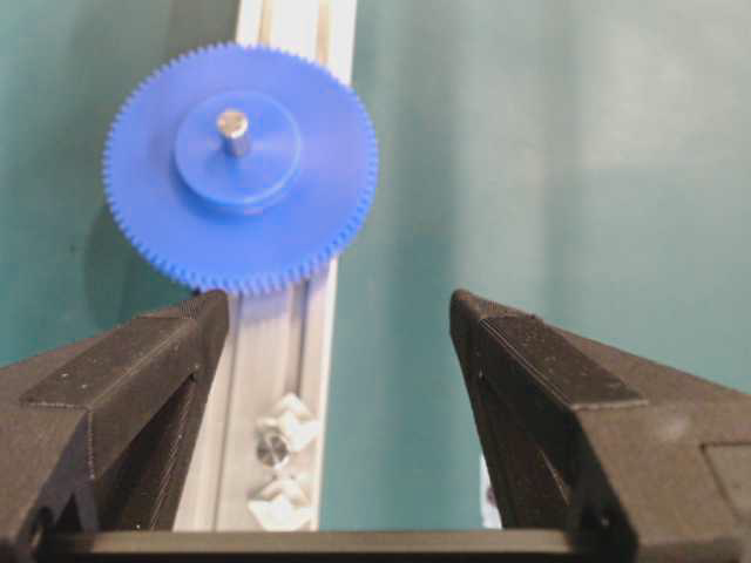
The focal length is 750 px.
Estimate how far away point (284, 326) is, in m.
0.319
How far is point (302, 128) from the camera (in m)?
0.317
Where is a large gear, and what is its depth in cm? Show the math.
Position in the image: (249, 223)
Endpoints: (109, 136), (370, 204)
Size in the image = sqrt((370 - 109)^2 + (204 - 136)^2) = 270 px
Physical size ≈ 11.5 cm
Depth = focal length * physical size / size in the image = 750 * 11.5 / 270 = 31.9 cm
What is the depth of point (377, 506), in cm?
31.3
